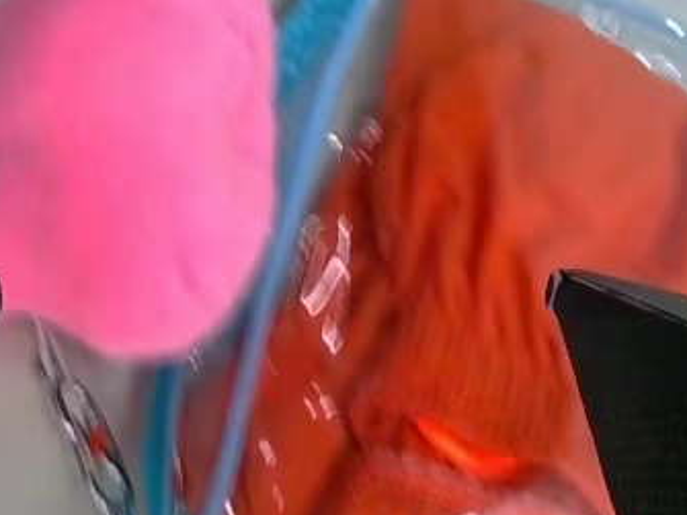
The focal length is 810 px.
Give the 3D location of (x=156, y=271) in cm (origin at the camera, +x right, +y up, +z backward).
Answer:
(-3.6, -0.3, -15.4)

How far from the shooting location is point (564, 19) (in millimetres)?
256

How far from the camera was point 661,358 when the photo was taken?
0.284 feet

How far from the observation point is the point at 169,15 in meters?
0.161

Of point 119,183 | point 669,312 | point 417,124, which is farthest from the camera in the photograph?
point 417,124

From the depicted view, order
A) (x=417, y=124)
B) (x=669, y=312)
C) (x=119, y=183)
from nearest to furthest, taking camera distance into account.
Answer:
(x=669, y=312)
(x=119, y=183)
(x=417, y=124)

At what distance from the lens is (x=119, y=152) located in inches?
6.06

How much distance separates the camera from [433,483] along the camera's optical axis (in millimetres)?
189

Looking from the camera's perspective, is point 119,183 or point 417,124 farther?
point 417,124

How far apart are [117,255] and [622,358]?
0.096 meters

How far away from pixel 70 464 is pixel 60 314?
4.5 centimetres

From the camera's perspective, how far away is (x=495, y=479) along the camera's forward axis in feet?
0.632

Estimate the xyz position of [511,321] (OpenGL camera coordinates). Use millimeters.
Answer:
(39, -15, -202)

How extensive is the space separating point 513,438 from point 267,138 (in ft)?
0.290

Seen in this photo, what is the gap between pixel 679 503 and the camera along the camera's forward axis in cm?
8.3

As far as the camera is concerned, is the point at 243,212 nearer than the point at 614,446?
No

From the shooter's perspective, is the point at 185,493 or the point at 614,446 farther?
the point at 185,493

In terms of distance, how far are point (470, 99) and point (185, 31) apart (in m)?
0.093

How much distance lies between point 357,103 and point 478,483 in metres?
0.108

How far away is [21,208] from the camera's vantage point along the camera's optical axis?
0.521ft

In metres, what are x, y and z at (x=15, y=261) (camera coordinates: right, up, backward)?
(-0.068, -0.001, -0.160)

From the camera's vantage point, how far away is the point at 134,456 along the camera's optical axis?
0.189 meters

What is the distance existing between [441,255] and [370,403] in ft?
0.133
